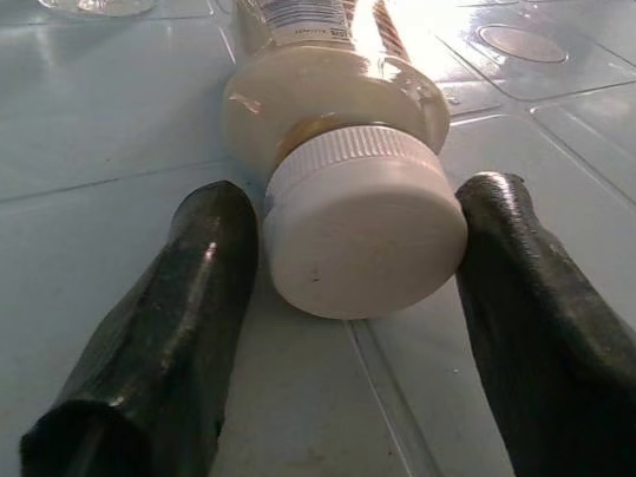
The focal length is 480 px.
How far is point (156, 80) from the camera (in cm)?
16.8
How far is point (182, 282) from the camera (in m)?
0.07
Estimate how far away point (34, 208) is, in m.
0.11
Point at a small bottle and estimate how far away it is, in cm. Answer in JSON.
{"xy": [330, 115], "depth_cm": 9.8}
